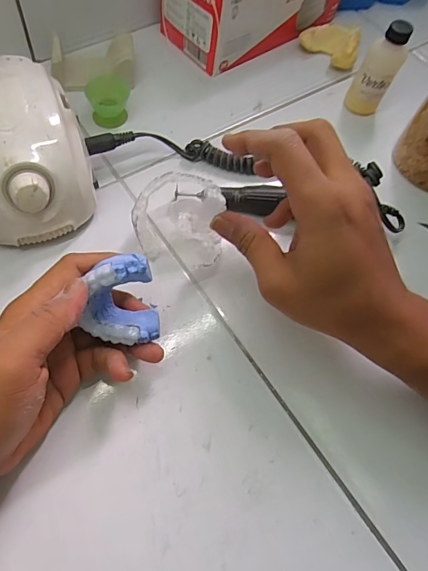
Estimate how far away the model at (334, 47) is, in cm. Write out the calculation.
Opposite edges: (299, 40), (360, 40)
True size ~ 7.1 cm
Size in the image = 360 - 299 = 61 px
Focal length ~ 410 px
Distance from the camera = focal length * true size / size in the image = 410 * 7.1 / 61 = 47.7 cm
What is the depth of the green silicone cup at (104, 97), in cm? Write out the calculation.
Opposite edges: (107, 73), (107, 128)
True size ~ 5.6 cm
Size in the image = 128 - 73 = 55 px
Distance from the camera = focal length * true size / size in the image = 410 * 5.6 / 55 = 41.7 cm
